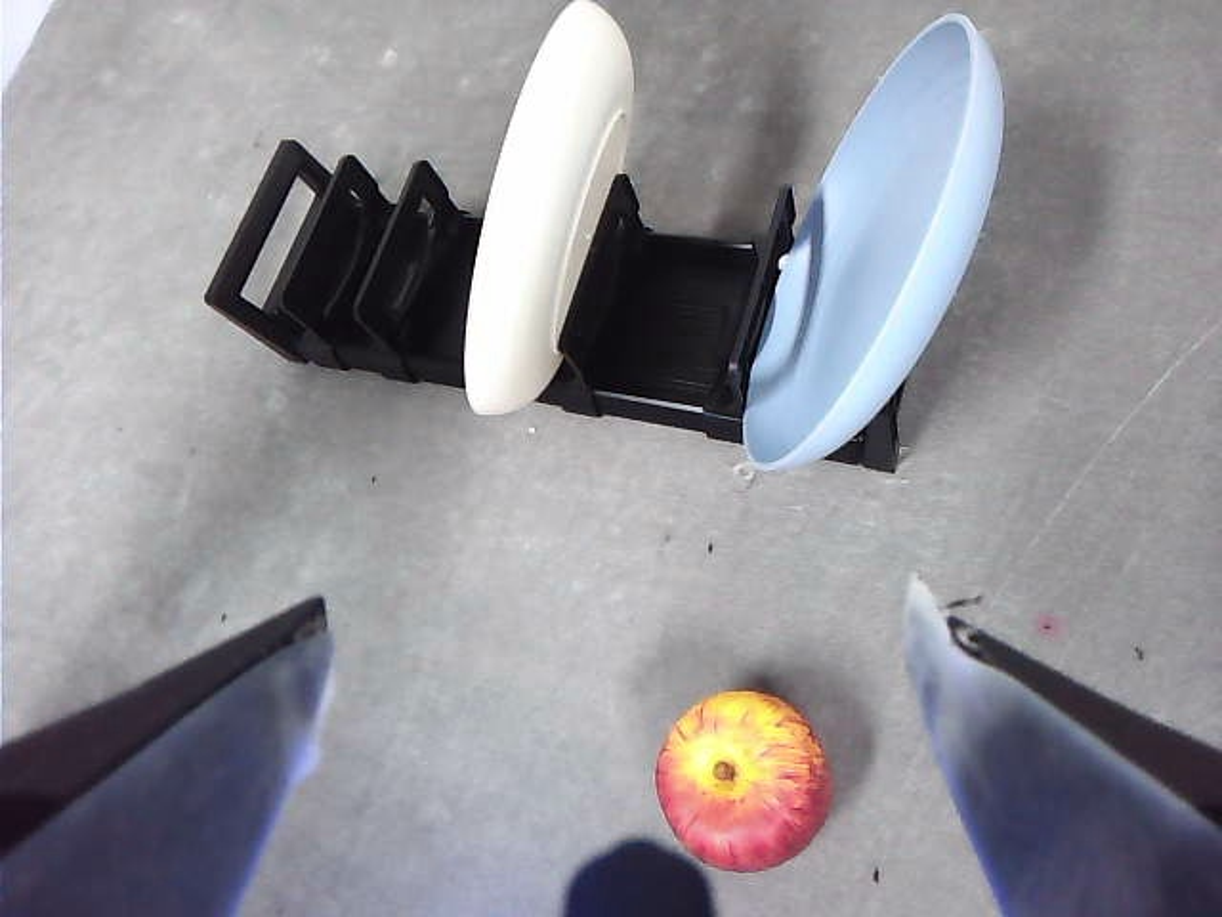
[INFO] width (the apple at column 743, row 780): 6.9 centimeters
